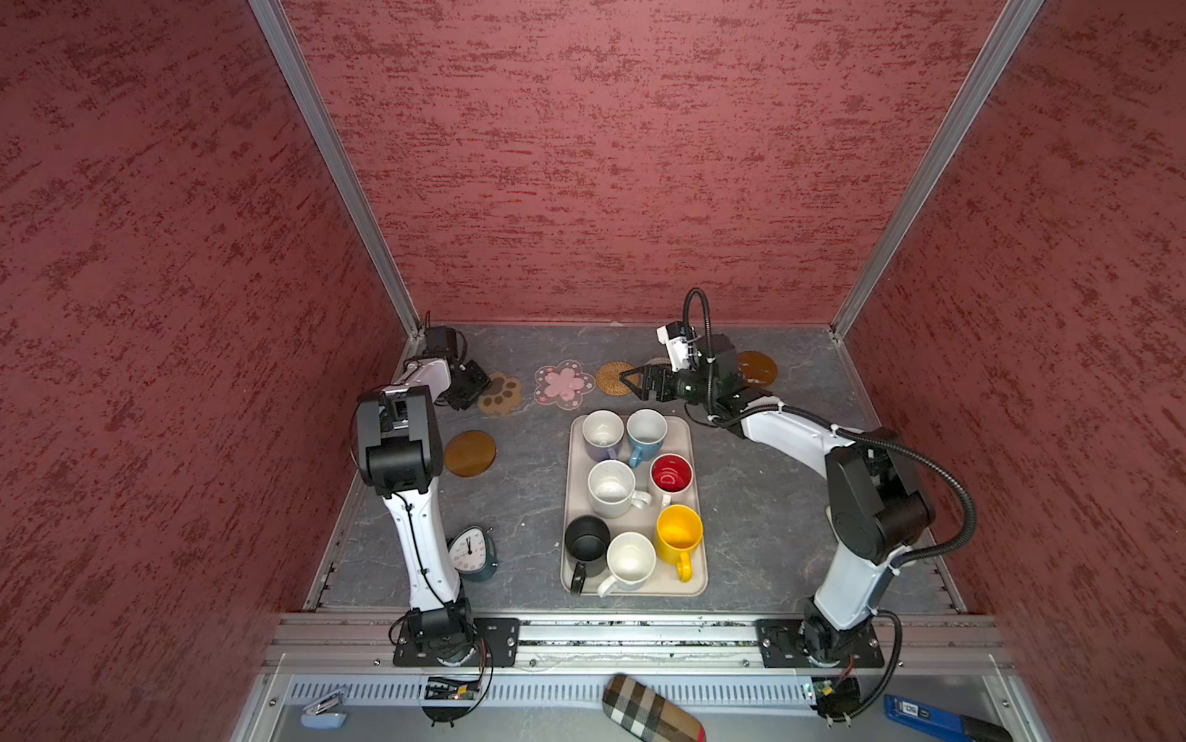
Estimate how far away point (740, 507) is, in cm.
91.6
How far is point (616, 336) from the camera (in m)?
1.222
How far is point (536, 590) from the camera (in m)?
0.819
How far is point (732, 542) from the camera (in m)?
0.874
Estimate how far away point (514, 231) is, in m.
1.037
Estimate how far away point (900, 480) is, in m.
0.506
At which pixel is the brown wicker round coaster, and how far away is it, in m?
(608, 379), 1.114 m
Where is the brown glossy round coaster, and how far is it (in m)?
(756, 367), 1.136 m
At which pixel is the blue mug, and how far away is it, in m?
(647, 429), 0.957 m
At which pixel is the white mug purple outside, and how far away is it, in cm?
(603, 430), 98.9 cm
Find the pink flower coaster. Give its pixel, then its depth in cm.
(564, 384), 111.3 cm
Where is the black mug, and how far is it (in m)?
(588, 536), 0.863 m
